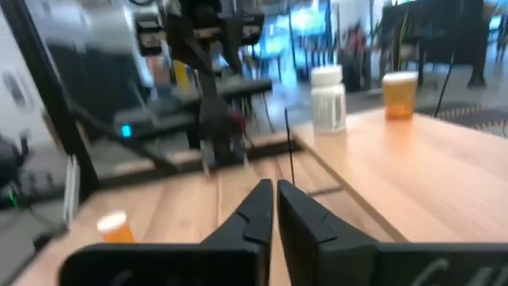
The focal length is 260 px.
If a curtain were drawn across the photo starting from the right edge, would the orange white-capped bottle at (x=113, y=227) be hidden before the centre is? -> no
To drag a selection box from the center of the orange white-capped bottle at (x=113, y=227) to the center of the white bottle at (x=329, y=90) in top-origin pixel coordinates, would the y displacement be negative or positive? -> negative
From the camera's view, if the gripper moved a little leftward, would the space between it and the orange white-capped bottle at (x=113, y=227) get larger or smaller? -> smaller
